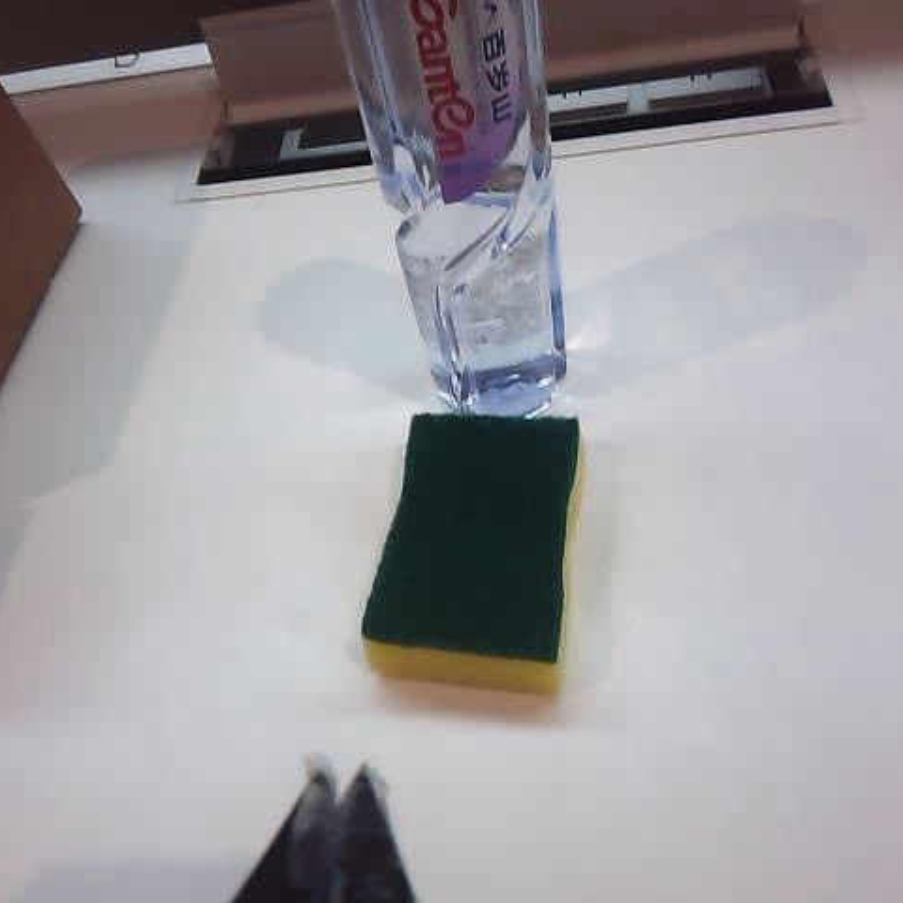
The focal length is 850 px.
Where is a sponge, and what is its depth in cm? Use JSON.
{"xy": [478, 546], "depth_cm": 31.2}
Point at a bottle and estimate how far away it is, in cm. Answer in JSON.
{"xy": [463, 187], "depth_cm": 27.9}
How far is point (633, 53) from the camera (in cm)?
53.0
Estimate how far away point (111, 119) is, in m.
0.59
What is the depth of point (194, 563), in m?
0.36
